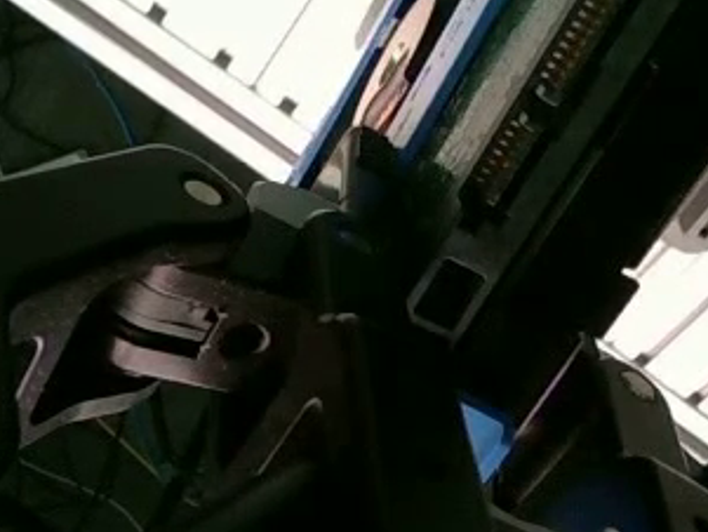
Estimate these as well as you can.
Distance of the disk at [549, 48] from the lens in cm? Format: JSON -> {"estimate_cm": 12.4}
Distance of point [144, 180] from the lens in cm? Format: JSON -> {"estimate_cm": 11.0}
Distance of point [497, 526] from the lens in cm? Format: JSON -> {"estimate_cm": 8.7}
